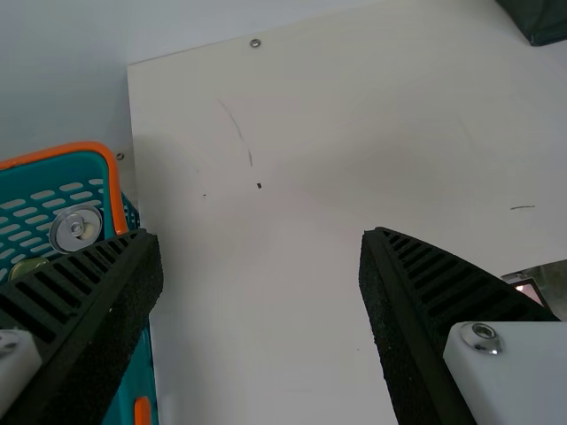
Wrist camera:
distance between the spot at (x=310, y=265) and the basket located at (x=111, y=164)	20.4 cm
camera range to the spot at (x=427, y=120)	37.6 cm
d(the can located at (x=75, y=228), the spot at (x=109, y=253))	29.1 cm
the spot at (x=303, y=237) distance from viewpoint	33.3 cm
